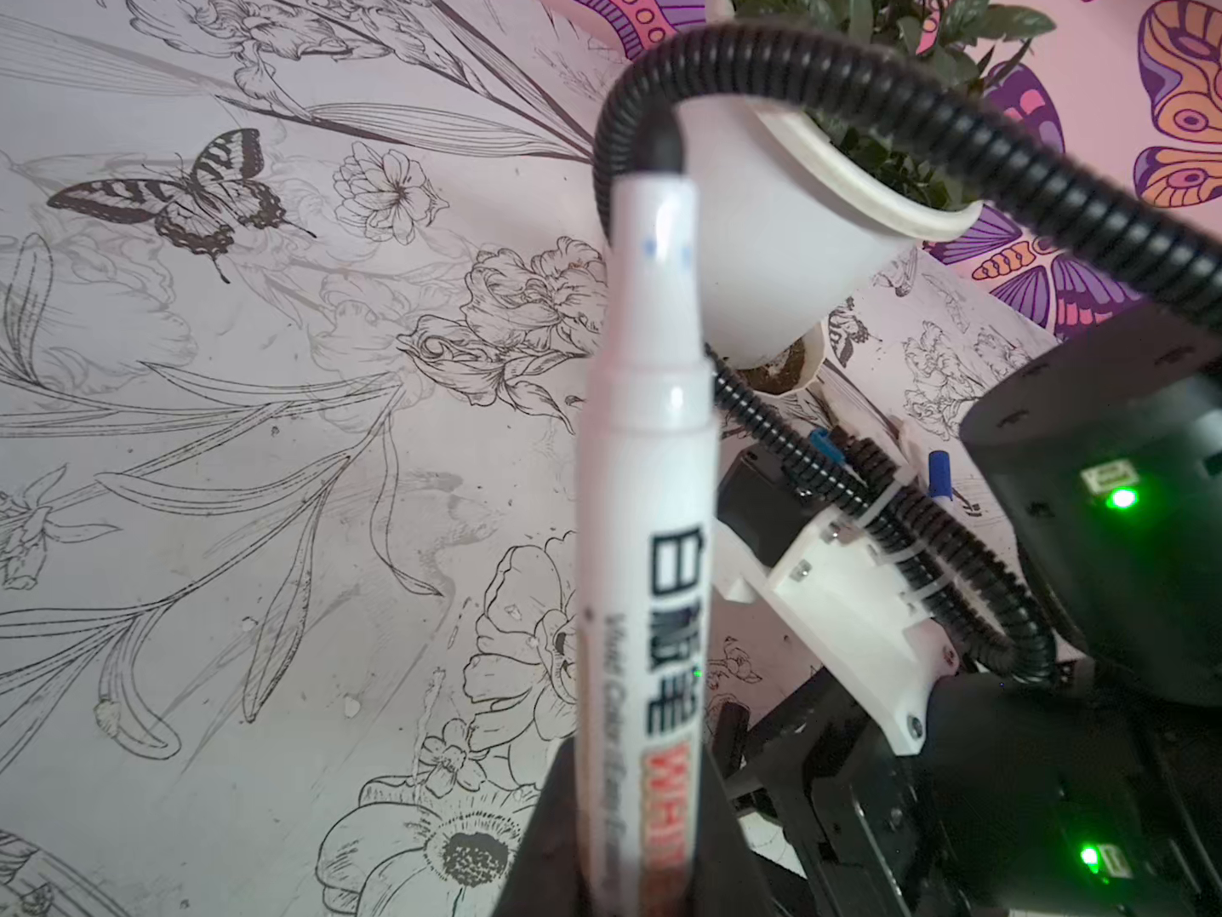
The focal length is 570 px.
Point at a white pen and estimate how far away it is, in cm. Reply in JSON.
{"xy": [649, 432], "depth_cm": 5.0}
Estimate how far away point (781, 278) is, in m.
0.29
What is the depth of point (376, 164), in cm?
30.9
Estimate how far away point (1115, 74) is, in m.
0.46
